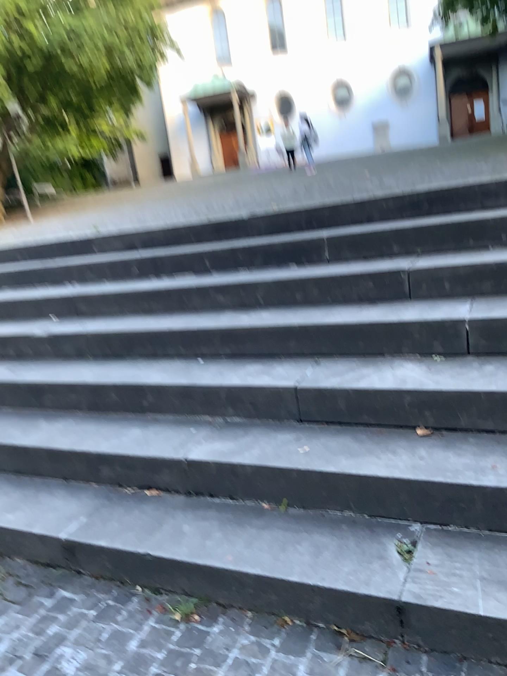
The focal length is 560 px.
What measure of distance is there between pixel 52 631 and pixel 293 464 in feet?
2.80

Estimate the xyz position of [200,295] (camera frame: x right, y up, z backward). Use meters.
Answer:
(-0.27, 0.18, -2.90)

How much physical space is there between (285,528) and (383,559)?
33 centimetres

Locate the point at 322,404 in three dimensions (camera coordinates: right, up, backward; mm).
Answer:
(258, -272, -2080)

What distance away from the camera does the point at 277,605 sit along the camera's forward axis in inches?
62.0

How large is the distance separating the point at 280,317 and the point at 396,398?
0.76 m

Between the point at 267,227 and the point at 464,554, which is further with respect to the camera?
the point at 267,227

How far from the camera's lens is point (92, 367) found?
266 centimetres

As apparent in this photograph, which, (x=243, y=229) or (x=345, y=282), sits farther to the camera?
(x=243, y=229)

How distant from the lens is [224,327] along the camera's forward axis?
2.61 m

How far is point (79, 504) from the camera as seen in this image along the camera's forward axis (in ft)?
6.70

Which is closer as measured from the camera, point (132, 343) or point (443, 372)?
point (443, 372)

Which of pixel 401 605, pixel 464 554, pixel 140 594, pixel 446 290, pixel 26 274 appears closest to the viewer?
pixel 401 605

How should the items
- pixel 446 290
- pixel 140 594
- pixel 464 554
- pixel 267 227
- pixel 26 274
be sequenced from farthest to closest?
pixel 26 274 > pixel 267 227 > pixel 446 290 > pixel 140 594 > pixel 464 554

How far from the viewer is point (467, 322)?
2121 millimetres

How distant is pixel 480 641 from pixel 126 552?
3.42ft

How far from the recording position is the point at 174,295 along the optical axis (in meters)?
2.98

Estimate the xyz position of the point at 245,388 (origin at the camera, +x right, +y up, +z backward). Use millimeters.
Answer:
(-27, -228, -2227)

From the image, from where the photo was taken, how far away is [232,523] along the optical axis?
1785 mm

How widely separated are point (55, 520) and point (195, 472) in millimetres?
517

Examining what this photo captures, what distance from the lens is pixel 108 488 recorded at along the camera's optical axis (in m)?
2.14

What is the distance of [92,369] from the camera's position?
104 inches

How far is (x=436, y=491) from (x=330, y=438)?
42 centimetres
